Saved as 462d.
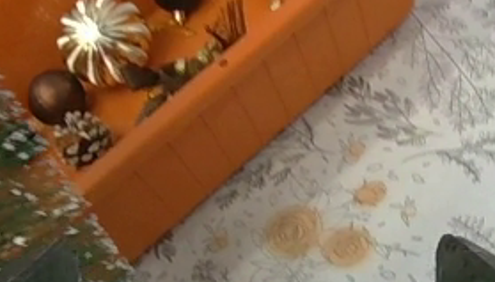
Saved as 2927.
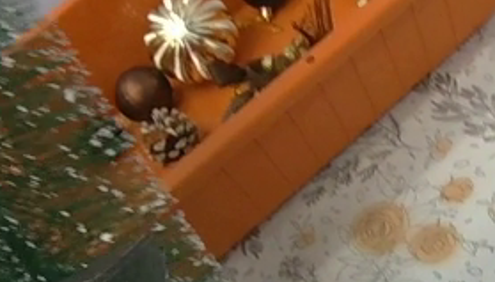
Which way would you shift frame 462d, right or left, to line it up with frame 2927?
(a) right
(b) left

a

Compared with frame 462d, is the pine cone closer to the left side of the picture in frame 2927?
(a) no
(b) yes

a

